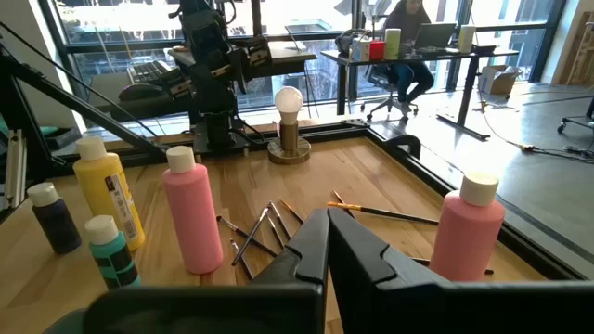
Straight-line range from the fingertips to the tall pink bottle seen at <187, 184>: 0.25 meters.
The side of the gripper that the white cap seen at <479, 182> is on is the right.
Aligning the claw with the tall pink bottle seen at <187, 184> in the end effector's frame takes 0.13 meters to the left and 0.07 meters down.
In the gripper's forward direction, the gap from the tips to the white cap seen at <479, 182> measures 0.13 meters.
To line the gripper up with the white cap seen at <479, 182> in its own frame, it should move 0.14 meters to the right and 0.04 meters down.
